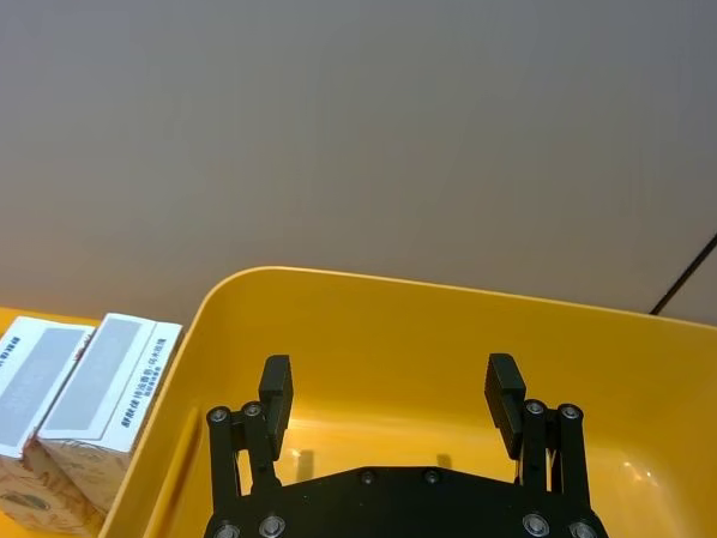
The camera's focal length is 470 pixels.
Of the two, point 342,10 and point 579,252, which is closest to the camera?

The nearer one is point 342,10.

Looking at this photo, what's the depth of point 434,20?

Point 434,20 sits about 15.5 cm away.

quick check: point 349,251 or point 64,26 closer to cam?

It's point 64,26.

How far away does point 556,512 sit from the point where this was shot?

Around 11.1 cm.

Estimate the distance from the camera to point 61,418.

Looks like 17.8 cm.

How far would I have to move to get from point 342,10 to point 434,20 in a straight line?

Roughly 3.0 cm.

